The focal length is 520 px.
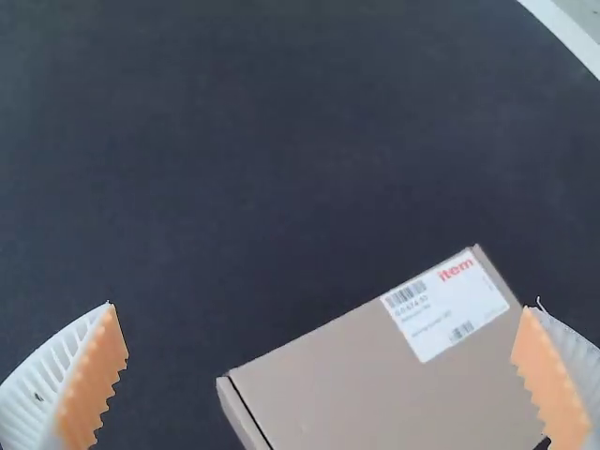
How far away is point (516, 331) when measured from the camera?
11.07 inches

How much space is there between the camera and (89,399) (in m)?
0.099

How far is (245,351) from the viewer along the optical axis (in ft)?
1.139

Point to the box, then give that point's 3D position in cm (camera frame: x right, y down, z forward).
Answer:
(384, 370), at (3.2, 7.0, 25.8)

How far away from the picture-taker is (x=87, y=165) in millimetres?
407

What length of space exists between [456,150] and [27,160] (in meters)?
0.410

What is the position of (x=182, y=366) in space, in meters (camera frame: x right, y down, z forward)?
(-0.097, 0.090, 0.334)

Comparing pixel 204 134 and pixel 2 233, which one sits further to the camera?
pixel 204 134

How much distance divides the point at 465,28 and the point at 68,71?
0.491 m

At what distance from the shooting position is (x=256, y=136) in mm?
450

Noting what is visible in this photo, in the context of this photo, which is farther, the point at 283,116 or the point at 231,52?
the point at 231,52

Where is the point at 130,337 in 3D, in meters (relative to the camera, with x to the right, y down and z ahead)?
(-0.136, 0.073, 0.337)

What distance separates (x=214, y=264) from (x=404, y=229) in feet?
0.512

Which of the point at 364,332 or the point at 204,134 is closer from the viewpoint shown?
the point at 364,332

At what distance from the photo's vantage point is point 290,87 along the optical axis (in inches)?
19.27

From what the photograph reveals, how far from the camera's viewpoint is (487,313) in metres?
0.283

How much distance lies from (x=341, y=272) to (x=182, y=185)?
0.148 meters

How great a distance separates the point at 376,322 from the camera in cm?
27.1
